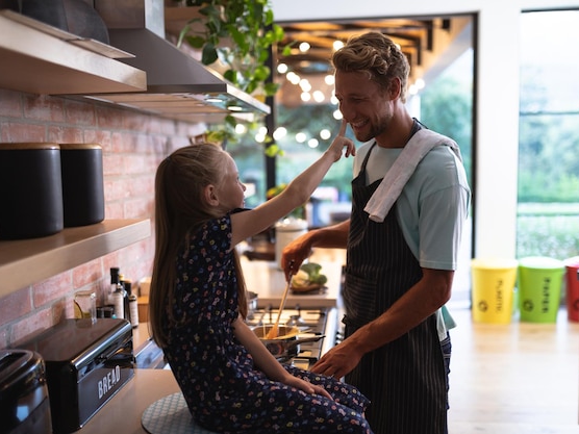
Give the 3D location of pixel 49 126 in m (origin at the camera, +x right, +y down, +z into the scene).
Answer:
(-0.66, -0.25, 1.69)

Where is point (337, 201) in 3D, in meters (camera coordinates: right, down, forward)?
(0.45, -0.15, 5.81)

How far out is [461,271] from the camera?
5.82 metres

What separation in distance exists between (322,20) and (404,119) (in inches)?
146

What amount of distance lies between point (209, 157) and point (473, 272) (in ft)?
13.2

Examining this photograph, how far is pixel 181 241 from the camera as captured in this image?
1.36 meters

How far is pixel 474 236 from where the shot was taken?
5.24 metres

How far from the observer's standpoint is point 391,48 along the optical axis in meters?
1.66

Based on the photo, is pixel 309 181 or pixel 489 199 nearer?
pixel 309 181

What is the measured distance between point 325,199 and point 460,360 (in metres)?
2.14

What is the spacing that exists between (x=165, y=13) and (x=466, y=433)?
8.09 ft

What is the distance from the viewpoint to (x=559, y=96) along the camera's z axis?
17.4 ft

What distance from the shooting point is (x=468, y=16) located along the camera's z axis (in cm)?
514

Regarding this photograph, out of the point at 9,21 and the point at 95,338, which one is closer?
the point at 9,21

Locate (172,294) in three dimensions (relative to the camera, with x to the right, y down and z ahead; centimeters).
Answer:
(-25, 16, 132)

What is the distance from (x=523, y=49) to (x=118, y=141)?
4.13 meters

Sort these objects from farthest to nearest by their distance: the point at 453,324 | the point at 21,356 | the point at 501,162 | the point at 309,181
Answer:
the point at 501,162 > the point at 453,324 > the point at 309,181 > the point at 21,356

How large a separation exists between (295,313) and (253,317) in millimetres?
191

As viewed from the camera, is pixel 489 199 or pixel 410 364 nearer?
pixel 410 364

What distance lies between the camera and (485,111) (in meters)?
5.09

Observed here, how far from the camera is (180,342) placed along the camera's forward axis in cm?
131

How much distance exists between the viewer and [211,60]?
99.9 inches

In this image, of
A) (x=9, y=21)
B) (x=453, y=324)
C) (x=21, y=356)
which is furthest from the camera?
(x=453, y=324)
